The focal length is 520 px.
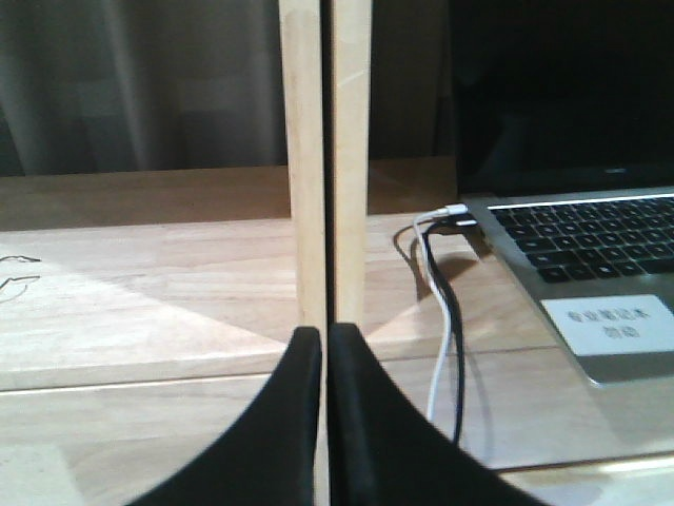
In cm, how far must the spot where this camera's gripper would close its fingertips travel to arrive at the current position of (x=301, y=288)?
16.2

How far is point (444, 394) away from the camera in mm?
317

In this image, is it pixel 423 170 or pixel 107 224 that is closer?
pixel 107 224

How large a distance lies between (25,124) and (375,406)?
26.80 inches

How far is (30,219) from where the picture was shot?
0.486 m

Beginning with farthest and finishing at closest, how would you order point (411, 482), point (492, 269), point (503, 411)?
point (492, 269), point (503, 411), point (411, 482)

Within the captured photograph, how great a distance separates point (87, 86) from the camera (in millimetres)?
622

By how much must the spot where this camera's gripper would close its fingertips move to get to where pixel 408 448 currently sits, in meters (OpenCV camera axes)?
(0.011, -0.002, -0.052)

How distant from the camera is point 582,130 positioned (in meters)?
0.493

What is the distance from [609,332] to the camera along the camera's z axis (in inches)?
12.15

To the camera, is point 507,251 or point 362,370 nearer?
point 362,370

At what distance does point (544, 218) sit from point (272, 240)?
23.4cm

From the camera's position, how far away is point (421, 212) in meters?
0.482

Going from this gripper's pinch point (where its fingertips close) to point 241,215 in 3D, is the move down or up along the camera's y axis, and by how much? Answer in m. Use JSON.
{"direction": "up", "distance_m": 0.044}

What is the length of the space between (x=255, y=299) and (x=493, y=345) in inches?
6.25

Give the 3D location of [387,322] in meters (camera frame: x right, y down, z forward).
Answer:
(0.041, 0.060, 0.343)

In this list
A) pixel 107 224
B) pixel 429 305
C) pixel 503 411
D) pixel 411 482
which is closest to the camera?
pixel 411 482

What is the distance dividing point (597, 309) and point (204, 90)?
50.4 centimetres

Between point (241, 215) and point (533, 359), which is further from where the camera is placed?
point (241, 215)

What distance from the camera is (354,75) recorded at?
0.255 metres

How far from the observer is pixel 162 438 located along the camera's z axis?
13.03 inches

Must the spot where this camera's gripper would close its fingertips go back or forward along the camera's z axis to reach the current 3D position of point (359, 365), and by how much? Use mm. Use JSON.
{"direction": "back", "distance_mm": 44}

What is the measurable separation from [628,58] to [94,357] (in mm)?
513

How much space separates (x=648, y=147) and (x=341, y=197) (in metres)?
0.396

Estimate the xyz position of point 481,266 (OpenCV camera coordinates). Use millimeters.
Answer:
(122, 28, 406)

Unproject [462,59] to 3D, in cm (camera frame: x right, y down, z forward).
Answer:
(12.6, -15.5, 47.4)

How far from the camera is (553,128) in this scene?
0.490 meters
